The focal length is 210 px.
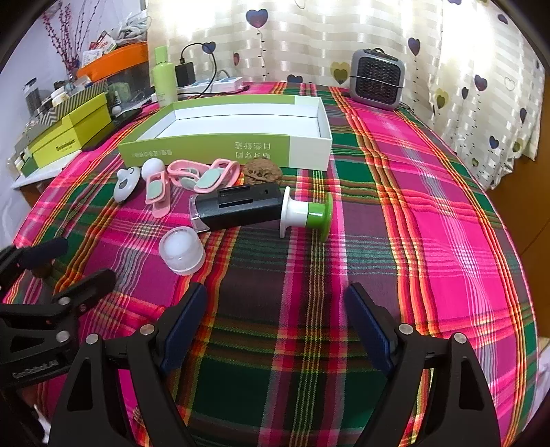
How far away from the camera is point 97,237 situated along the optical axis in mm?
145

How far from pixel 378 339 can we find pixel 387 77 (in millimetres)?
473

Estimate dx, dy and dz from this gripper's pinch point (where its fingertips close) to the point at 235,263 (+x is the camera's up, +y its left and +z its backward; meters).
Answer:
(0.016, 0.025, -0.003)

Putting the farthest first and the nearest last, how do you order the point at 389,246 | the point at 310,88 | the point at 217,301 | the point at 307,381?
the point at 310,88 > the point at 389,246 > the point at 217,301 > the point at 307,381

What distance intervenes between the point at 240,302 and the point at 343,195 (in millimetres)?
120

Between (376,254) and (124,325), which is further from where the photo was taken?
(376,254)

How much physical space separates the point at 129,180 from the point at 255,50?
54.1 cm

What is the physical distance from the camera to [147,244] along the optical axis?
142 mm

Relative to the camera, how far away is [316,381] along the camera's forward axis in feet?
0.28

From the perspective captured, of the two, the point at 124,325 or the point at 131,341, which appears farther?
the point at 124,325

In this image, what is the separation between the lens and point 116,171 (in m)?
0.21

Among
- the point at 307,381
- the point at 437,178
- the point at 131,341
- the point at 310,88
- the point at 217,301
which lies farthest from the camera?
the point at 310,88

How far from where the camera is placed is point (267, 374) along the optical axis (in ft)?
0.29

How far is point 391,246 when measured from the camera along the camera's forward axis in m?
0.14

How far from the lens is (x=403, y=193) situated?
176 mm

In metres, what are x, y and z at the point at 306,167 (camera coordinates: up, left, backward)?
(0.060, -0.031, -0.193)

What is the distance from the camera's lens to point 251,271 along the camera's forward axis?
12.9cm

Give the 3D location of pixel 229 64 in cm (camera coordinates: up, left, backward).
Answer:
(50.2, 13.3, -48.2)

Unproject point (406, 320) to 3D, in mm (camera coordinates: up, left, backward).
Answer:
(-55, -82, -103)

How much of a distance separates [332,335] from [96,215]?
0.24m

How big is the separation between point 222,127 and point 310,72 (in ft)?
1.37

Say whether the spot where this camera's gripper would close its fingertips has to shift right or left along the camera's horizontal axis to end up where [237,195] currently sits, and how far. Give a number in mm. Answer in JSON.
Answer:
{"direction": "left", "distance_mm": 26}

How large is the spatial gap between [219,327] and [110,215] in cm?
15.8

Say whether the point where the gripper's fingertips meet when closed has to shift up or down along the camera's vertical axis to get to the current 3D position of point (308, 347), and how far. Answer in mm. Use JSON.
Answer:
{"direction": "down", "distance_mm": 25}

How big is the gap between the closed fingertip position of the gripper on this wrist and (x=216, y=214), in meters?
0.06

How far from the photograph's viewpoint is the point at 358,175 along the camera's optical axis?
0.19 metres

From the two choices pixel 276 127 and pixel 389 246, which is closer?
pixel 389 246
